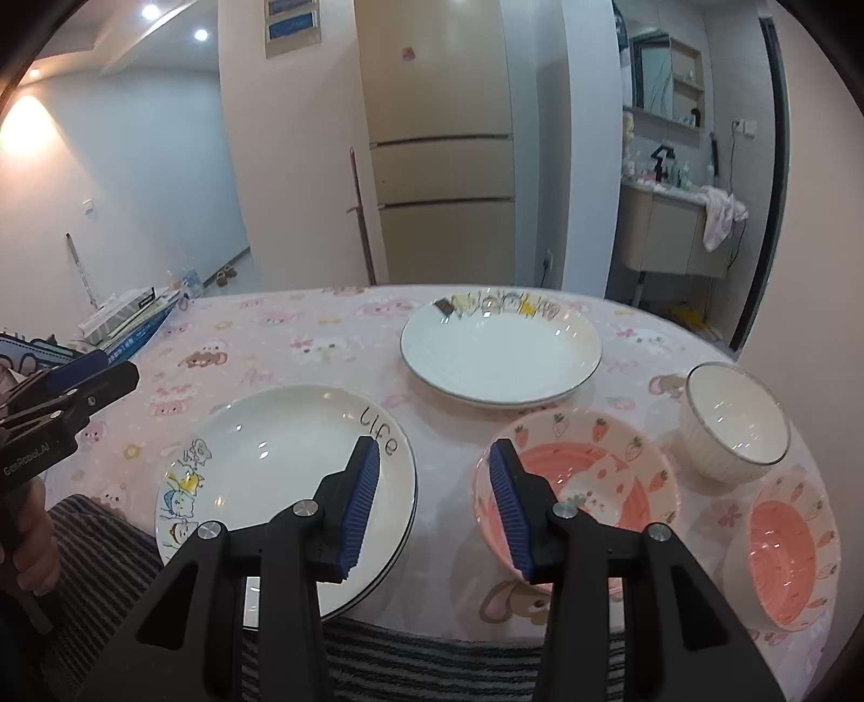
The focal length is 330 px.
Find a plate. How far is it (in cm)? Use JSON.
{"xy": [496, 347], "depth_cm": 36.2}
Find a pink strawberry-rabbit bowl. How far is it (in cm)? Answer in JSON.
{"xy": [598, 464], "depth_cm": 19.7}
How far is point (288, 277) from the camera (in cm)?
183.3
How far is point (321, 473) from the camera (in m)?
0.231
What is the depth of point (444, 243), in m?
1.225
